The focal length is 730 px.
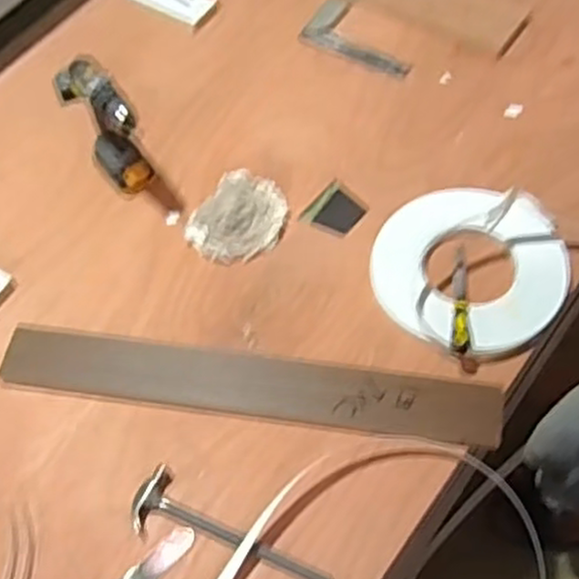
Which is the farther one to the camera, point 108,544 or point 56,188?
point 56,188

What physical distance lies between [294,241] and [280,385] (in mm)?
292

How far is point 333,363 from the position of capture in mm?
1169

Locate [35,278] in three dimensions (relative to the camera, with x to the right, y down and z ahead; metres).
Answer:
(-0.438, -0.012, 1.302)

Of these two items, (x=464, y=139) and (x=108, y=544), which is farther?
(x=464, y=139)

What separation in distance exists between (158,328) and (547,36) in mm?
1004

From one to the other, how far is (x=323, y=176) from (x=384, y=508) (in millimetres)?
659

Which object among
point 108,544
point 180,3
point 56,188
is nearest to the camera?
point 108,544

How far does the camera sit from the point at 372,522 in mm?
1016

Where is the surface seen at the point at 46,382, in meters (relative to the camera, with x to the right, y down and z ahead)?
(-0.392, 0.154, 1.184)

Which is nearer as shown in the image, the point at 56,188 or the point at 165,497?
the point at 165,497

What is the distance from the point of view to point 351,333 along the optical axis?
120.8cm

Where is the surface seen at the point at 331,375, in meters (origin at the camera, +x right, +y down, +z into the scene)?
(0.066, 0.136, 1.136)

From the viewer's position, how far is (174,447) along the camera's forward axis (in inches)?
43.69

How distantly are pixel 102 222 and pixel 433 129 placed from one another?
655 millimetres

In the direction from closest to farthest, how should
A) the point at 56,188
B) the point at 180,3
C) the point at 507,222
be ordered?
the point at 507,222
the point at 56,188
the point at 180,3

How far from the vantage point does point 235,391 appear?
1150 millimetres

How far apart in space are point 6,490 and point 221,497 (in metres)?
0.322

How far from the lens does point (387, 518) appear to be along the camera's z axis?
101.8cm

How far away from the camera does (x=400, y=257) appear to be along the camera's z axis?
4.138ft

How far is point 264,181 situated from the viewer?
1386mm

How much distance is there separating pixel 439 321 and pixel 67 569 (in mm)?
680

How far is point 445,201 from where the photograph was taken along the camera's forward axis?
1.319 metres
